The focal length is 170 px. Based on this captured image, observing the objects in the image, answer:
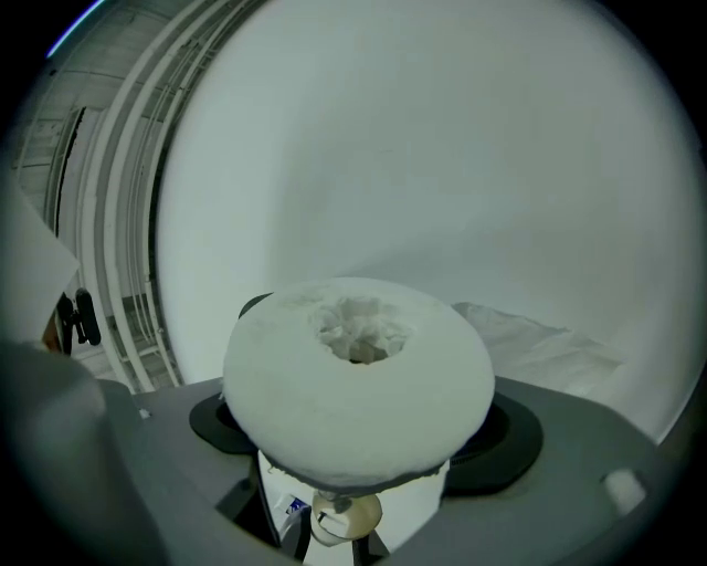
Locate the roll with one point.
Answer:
(359,387)

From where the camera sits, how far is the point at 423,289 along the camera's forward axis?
4.71 inches
